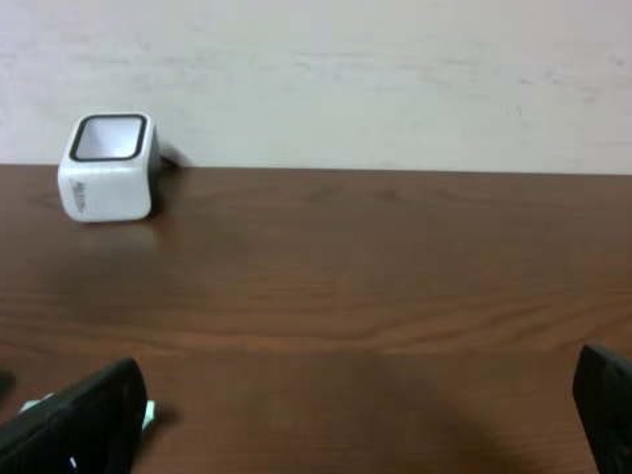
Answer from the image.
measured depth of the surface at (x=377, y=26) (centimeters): 51.5
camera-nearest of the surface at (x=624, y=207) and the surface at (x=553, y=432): surface at (x=553, y=432)
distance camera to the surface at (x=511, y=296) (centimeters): 37.0
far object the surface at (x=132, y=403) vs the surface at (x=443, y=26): surface at (x=443, y=26)
